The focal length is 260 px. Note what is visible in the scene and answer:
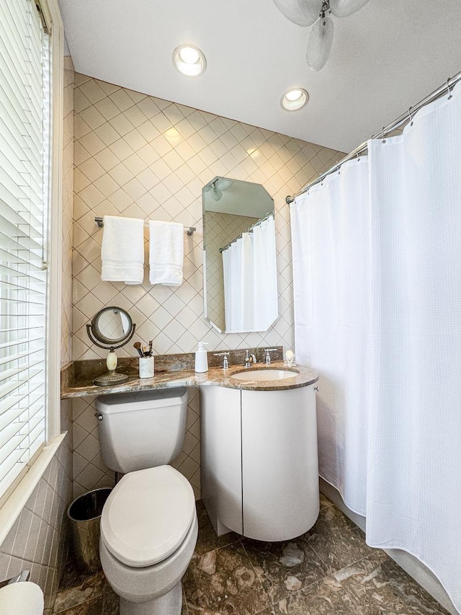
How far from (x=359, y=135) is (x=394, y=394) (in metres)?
1.95

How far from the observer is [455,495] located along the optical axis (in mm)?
911

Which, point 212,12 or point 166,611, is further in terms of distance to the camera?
point 212,12

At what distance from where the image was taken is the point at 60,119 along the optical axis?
3.56 feet

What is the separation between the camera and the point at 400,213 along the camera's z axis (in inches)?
45.1

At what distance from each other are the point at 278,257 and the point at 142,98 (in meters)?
1.34

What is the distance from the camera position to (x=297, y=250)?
73.0 inches

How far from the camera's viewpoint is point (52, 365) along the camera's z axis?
3.30 feet

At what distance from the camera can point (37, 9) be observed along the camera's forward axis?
0.96 m

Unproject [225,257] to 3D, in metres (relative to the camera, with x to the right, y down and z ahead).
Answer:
(-0.04, -0.34, 1.73)

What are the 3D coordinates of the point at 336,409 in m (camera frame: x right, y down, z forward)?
(0.62, 0.60, 1.49)

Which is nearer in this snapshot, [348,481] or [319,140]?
[348,481]

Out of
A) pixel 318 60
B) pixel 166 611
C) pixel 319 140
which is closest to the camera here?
pixel 166 611

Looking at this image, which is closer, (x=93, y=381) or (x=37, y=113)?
(x=37, y=113)

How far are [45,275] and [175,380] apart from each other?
0.73 meters

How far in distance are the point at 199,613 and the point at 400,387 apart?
4.02 feet

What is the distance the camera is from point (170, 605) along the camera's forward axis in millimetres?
933

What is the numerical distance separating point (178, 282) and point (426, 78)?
6.27 feet

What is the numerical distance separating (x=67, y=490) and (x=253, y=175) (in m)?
2.18

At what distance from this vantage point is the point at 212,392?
138 cm

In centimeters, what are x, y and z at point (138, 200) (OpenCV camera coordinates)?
(-56, -64, 154)

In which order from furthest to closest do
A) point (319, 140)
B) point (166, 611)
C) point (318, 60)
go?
point (319, 140) → point (318, 60) → point (166, 611)

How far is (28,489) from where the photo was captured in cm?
70
